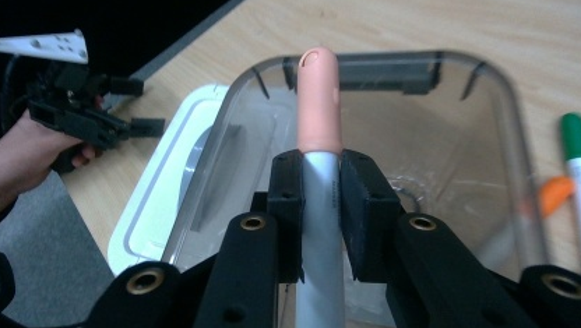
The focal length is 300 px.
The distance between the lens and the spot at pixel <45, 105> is 29.8 cm.
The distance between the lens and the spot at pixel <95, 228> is 33.6 cm.
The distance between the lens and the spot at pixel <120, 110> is 42.1 cm.
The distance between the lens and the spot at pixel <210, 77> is 41.0 cm.
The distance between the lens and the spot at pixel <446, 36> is 34.8 cm.
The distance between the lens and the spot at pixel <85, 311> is 99.5 cm.
